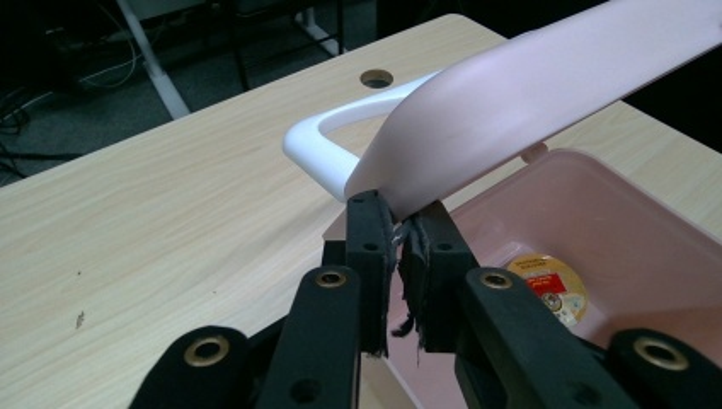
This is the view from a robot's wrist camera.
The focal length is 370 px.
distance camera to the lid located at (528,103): 0.087 m
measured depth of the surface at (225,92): 1.543 m
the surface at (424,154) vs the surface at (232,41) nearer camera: the surface at (424,154)
